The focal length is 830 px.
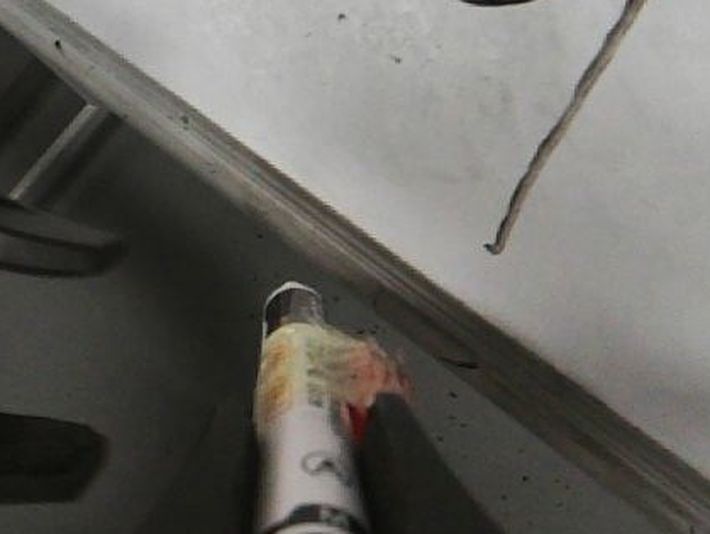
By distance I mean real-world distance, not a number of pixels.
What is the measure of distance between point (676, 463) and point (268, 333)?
0.109 metres

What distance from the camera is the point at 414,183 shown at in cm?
21.9

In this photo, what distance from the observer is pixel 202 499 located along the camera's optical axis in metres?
0.085

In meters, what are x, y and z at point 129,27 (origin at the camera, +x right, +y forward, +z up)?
(-0.073, 0.263, 0.077)

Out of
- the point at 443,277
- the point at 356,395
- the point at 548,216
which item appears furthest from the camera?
the point at 443,277

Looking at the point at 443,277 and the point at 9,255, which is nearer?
the point at 9,255

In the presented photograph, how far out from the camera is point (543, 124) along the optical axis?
0.191 metres

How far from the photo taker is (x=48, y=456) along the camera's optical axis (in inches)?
5.55

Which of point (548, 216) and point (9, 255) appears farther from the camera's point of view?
point (548, 216)

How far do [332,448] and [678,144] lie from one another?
0.109 metres

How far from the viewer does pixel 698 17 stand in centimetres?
16.4

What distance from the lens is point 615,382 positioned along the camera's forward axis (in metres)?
0.207

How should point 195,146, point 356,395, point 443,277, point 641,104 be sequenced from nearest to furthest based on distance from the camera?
1. point 356,395
2. point 641,104
3. point 443,277
4. point 195,146

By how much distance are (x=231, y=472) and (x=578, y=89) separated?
0.127m

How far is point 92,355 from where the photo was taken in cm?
126.7

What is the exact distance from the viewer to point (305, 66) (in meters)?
0.224

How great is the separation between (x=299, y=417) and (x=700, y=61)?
0.362ft

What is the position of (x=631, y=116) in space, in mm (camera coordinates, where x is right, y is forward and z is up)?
(58, 179, 32)

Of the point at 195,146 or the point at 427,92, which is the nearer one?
the point at 427,92

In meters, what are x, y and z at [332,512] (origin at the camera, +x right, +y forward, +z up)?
(-0.002, 0.092, -0.027)

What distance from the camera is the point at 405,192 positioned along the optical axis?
22.2 centimetres

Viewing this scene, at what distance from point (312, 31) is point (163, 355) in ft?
3.548

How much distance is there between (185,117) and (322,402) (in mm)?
167
